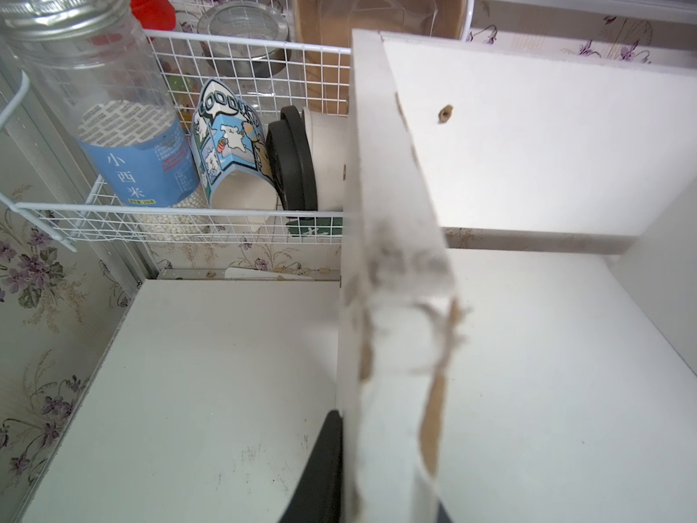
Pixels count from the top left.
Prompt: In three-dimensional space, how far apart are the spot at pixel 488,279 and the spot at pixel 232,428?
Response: 32.9 centimeters

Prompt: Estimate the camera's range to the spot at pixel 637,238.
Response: 16.6 centimeters

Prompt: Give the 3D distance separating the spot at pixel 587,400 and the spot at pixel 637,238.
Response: 10.8 centimeters

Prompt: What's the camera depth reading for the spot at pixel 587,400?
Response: 12.3 centimeters

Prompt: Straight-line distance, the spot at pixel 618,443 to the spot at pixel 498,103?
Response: 13.9 centimeters

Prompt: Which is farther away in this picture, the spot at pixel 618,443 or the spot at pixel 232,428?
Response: the spot at pixel 232,428

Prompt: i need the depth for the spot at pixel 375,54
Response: 8.9 centimeters

